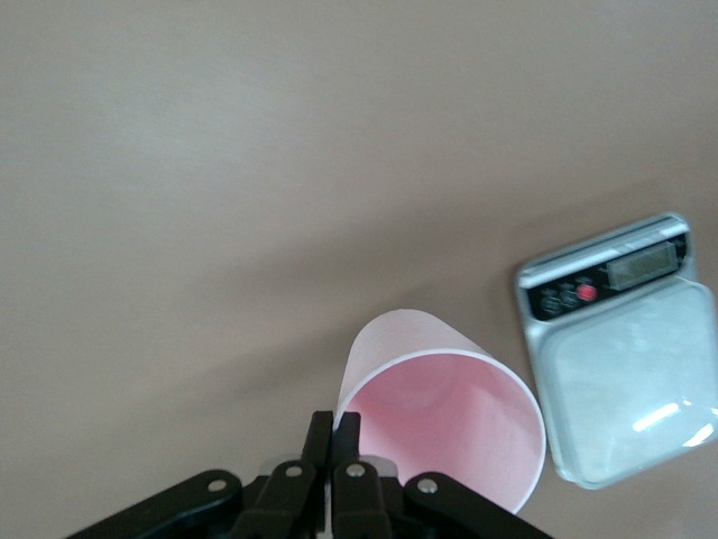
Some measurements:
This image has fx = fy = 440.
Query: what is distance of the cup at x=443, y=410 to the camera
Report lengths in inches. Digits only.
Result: 8.7
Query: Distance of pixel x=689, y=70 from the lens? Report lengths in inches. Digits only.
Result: 12.8
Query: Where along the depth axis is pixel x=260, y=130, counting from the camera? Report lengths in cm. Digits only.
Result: 28.7
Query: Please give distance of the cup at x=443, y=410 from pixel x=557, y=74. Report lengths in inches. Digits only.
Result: 9.9
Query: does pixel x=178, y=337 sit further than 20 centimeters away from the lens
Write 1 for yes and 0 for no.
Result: 1
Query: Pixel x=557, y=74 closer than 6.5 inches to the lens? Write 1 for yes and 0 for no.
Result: 0
